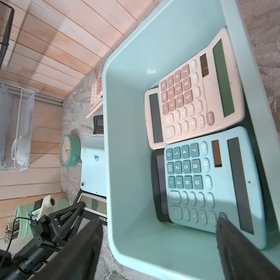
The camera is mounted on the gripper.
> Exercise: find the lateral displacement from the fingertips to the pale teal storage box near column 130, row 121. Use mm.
left: 58 millimeters
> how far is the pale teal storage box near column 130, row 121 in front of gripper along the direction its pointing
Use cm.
about 20.5 centimeters
